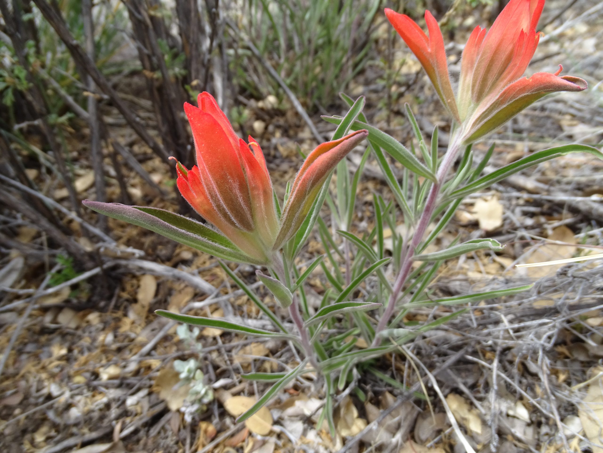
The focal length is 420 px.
* **farther target (pixel (473, 48), the dry fallen leaf seen at (552, 252)):** the dry fallen leaf seen at (552, 252)
* **the tan dried leaf seen at (255, 419) range from camera:** 170 millimeters
* **dist the tan dried leaf seen at (255, 419) to pixel (473, 48):** 153 millimeters
* **the green leaf seen at (174, 232) distance to camera:** 106 millimeters
* **farther from viewpoint the plant stem seen at (417, 239) vs pixel (305, 69):** pixel (305, 69)
* **the dead brown stick seen at (279, 82) z-depth:** 278 millimeters
* **measured depth of pixel (479, 216):** 227 millimeters
* **pixel (230, 194) depth estimate:** 101 millimeters
